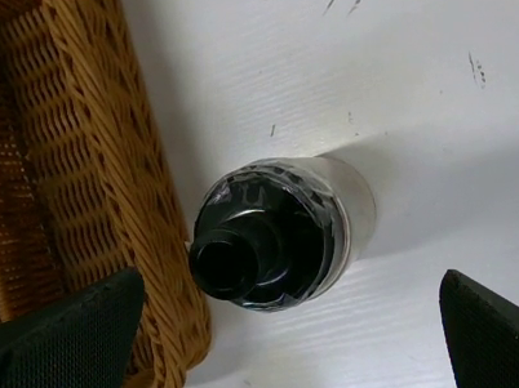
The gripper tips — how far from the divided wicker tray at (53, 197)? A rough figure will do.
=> 253 millimetres
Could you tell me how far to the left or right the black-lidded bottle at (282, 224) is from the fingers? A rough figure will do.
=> left: 4 millimetres
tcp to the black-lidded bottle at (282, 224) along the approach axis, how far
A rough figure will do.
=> 35 millimetres
